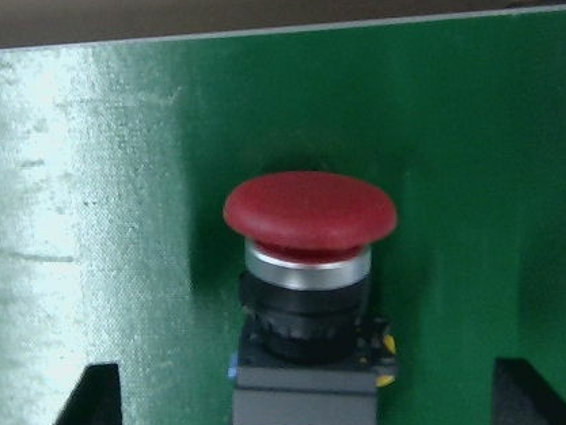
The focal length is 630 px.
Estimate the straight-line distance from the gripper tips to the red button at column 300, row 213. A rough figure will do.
around 2 in
